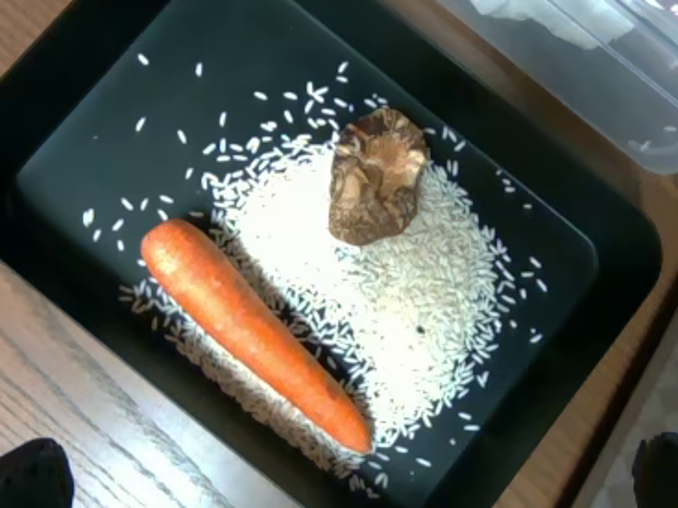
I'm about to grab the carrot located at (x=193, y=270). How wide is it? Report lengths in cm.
Best guess: 2.4 centimeters.

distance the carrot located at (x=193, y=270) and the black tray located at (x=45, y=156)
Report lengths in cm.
Approximately 10.1 centimeters.

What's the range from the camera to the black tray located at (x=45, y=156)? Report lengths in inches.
11.2 inches from the camera.

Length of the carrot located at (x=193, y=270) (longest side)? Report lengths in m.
Roughly 0.129 meters.

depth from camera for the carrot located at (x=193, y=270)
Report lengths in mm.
Roughly 253 millimeters.

